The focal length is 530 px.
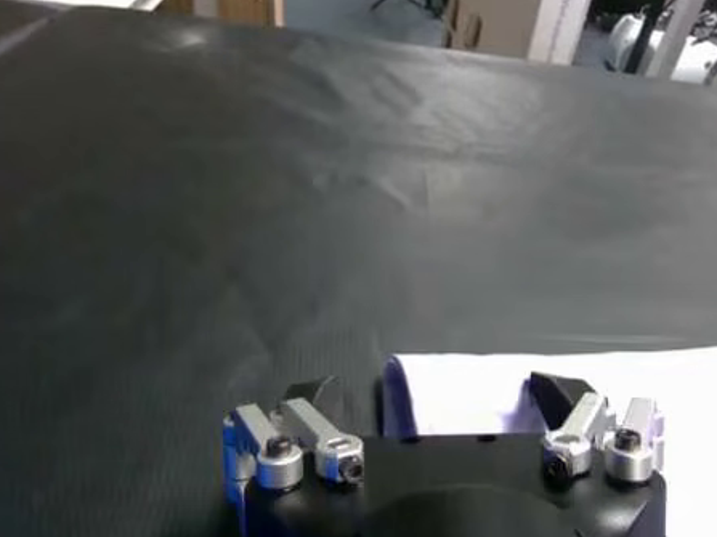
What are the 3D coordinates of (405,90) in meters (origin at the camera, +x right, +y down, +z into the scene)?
(0.041, -0.154, 0.452)

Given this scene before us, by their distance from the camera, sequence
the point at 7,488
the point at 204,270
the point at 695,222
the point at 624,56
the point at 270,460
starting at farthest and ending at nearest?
1. the point at 624,56
2. the point at 695,222
3. the point at 204,270
4. the point at 7,488
5. the point at 270,460

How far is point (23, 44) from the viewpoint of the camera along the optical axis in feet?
1.476

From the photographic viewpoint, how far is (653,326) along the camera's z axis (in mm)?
272

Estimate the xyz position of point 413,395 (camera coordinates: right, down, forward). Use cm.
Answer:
(2.5, 5.8, 24.0)

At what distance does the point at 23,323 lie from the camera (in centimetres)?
24.8

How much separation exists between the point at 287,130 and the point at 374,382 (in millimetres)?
222

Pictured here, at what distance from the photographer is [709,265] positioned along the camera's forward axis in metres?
0.313

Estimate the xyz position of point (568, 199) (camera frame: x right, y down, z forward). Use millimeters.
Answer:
(147, -48, 354)

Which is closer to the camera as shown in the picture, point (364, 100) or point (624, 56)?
point (364, 100)

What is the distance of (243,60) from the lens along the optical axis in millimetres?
466

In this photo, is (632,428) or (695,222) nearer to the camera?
(632,428)

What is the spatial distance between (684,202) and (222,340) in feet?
1.093

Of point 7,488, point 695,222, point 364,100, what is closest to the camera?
point 7,488

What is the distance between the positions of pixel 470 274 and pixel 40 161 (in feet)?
0.875

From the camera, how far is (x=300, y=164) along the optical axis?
0.357 m

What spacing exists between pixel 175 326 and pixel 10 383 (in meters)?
0.064

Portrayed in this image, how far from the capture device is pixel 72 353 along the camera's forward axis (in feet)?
0.778

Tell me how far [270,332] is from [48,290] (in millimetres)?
106

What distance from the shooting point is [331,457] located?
14.9 centimetres

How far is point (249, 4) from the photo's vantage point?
1004 millimetres

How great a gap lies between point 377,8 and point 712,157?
3085 millimetres

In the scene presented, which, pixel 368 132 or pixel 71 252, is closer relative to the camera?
pixel 71 252
